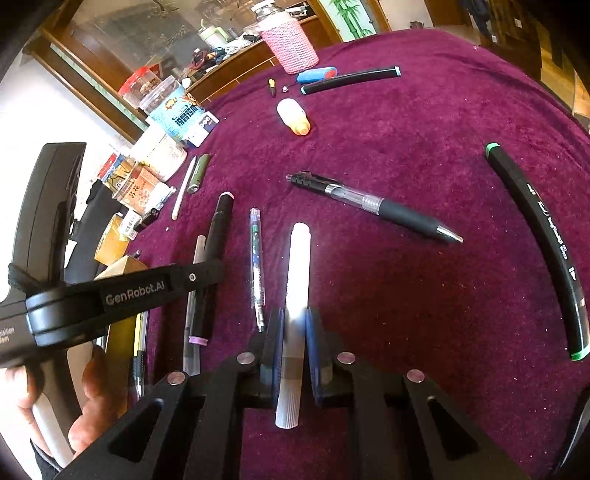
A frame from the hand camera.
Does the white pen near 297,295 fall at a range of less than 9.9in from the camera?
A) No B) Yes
B
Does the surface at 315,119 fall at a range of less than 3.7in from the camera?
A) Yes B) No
B
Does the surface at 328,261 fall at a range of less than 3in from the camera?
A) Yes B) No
B
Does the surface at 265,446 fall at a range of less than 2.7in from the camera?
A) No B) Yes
A
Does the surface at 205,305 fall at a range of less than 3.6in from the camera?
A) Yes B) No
B
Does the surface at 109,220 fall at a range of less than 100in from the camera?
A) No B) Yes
B
